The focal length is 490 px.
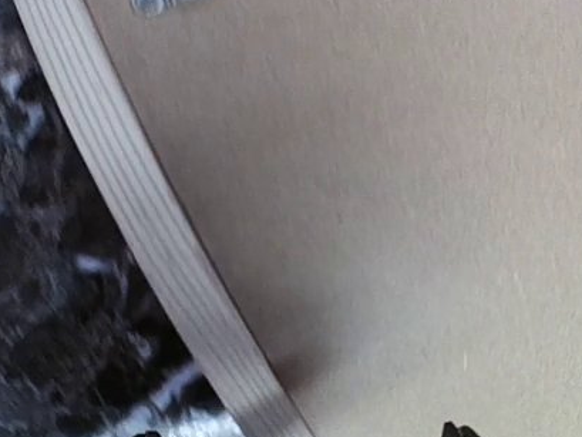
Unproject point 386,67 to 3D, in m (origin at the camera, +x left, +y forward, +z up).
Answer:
(-0.027, 0.130, 0.042)

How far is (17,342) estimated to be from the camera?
0.373 ft

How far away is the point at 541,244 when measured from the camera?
149mm

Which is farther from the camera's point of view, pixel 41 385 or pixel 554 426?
pixel 554 426

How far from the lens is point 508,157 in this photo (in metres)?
0.143

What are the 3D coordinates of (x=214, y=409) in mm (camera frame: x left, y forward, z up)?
(22, 131, -54)

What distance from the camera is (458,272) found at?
0.456 feet

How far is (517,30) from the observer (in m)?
0.144

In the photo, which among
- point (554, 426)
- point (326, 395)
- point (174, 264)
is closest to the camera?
point (174, 264)

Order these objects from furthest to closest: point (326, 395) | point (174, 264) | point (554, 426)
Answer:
1. point (554, 426)
2. point (326, 395)
3. point (174, 264)

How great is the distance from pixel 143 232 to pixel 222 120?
0.034m

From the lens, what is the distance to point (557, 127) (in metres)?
0.150

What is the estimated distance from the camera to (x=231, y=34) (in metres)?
0.117

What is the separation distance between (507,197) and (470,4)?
0.062 m

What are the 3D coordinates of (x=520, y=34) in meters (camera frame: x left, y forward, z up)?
(-0.077, 0.144, 0.061)

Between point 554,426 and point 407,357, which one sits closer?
point 407,357

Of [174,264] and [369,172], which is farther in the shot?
[369,172]

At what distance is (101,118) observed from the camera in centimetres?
10.2

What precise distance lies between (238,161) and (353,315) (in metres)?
0.051

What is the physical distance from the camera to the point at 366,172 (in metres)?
0.129

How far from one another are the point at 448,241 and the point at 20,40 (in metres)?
0.132

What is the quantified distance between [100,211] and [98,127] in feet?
0.085

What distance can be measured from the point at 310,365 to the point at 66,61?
0.097m
